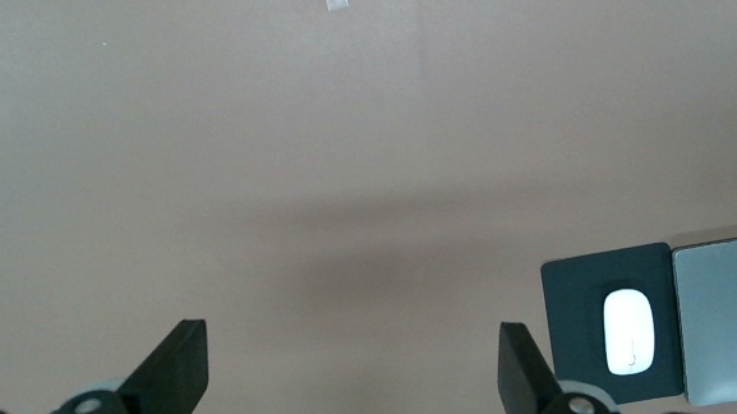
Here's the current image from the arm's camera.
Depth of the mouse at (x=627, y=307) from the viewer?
about 61 centimetres
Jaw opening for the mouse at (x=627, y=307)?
about 6 centimetres
